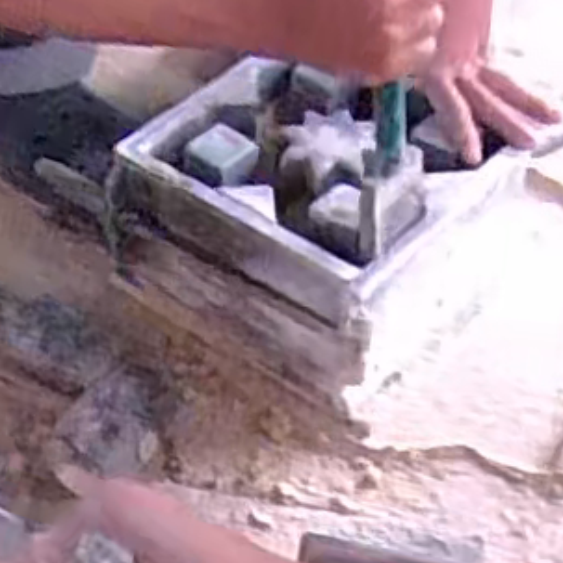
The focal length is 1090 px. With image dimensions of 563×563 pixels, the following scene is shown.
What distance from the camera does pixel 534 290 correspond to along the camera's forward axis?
85.0 cm

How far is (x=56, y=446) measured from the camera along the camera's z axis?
683 mm

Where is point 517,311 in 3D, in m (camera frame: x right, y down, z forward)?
(0.175, 0.023, 0.837)

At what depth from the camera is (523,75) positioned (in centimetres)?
109.0

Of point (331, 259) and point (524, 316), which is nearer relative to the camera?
point (331, 259)

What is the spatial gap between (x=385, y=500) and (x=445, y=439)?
0.215 ft

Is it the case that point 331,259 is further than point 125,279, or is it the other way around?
point 125,279

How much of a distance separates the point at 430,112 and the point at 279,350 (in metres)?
0.198

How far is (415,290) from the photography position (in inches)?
32.32

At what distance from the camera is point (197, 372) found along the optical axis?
0.793 m

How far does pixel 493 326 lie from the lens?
0.826m

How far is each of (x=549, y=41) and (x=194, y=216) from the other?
1.638 feet

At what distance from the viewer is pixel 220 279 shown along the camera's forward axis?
782 millimetres

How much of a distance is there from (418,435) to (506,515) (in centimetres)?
7.8

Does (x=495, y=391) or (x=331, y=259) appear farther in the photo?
(x=495, y=391)

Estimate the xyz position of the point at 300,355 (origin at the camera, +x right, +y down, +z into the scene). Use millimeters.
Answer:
(13, 53, 775)

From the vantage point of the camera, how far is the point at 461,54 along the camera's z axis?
80.4 cm

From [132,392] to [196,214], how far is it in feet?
0.441

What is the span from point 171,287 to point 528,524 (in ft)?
0.995

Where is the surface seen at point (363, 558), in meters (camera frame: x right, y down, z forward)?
(0.045, 0.154, 0.613)

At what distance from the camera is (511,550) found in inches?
27.54
